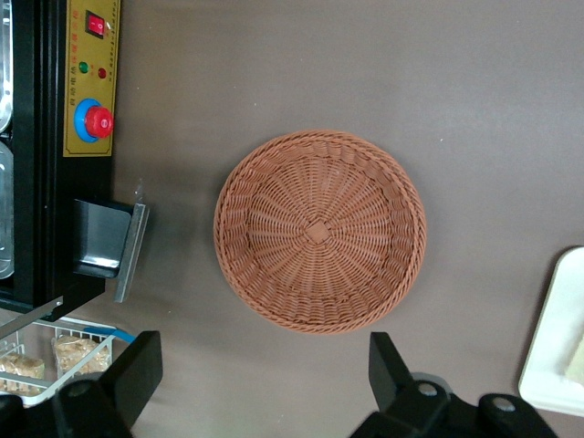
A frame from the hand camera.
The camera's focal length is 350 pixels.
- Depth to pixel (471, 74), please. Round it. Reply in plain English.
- 46 cm or so.
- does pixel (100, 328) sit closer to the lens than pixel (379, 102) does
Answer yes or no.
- No.
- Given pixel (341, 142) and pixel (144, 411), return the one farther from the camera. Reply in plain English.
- My answer is pixel (144, 411).
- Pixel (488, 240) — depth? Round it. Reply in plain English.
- About 51 cm.
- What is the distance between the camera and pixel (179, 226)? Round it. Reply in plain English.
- About 57 cm.
